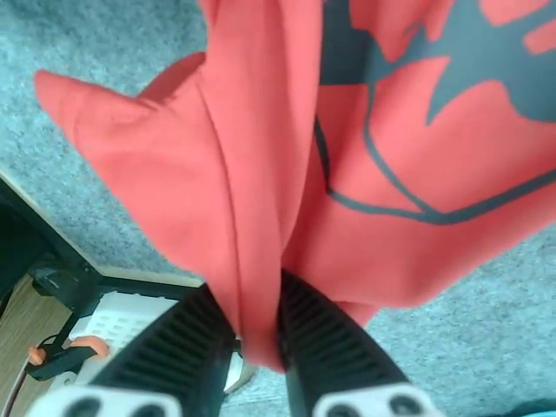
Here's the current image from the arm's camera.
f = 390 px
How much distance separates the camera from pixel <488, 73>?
~13.3 centimetres
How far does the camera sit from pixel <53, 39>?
~15.2 centimetres
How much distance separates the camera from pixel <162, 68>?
~15.4 centimetres
